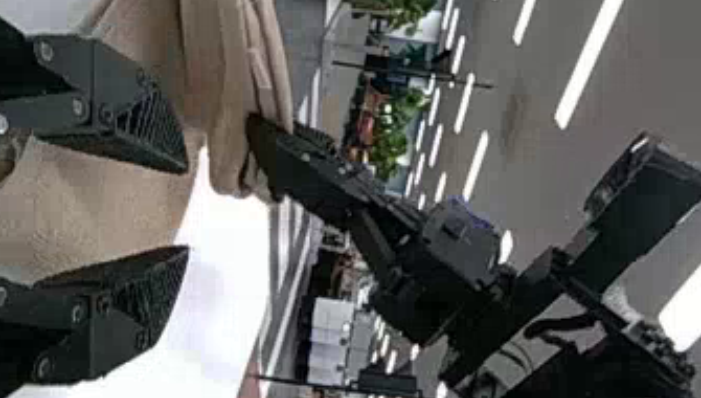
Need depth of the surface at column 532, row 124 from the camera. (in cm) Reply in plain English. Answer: In this image, the depth of the surface at column 532, row 124 is roughly 513.6 cm.
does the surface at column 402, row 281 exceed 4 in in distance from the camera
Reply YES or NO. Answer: YES.
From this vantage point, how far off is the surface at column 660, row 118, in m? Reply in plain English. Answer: The distance between the lens and the surface at column 660, row 118 is 2.838 m.
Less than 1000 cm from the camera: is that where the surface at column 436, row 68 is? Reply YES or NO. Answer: YES.
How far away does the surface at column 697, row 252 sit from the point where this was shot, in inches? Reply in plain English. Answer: The range from the camera to the surface at column 697, row 252 is 92.6 in.
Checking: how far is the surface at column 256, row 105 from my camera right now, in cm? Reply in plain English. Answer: Seen from the camera, the surface at column 256, row 105 lies at a depth of 28.5 cm.
